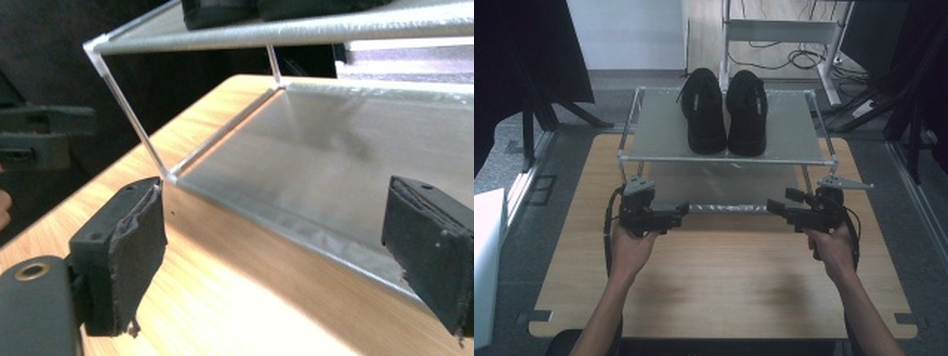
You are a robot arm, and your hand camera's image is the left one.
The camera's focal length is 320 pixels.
depth at the surface at (227, 137) = 19.6 in
depth reading for the surface at (157, 201) = 3.5 in
viewer distance to the surface at (261, 290) = 11.0 in
more distant of the surface at (235, 119) / the surface at (64, 85) = the surface at (64, 85)
depth of the surface at (353, 260) = 10.5 in
dist the surface at (227, 137) to the surface at (353, 260) = 11.4 in
